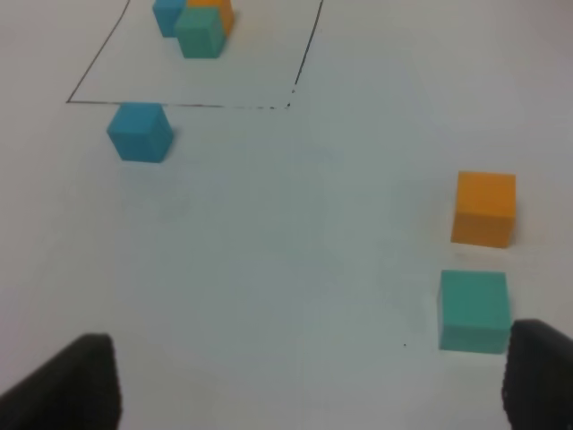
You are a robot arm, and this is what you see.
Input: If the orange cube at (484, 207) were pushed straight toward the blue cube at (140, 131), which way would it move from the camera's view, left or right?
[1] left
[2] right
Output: 1
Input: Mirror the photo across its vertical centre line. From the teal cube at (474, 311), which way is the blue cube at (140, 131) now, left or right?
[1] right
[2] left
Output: 1
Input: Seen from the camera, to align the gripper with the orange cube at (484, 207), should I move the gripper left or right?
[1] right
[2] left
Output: 1
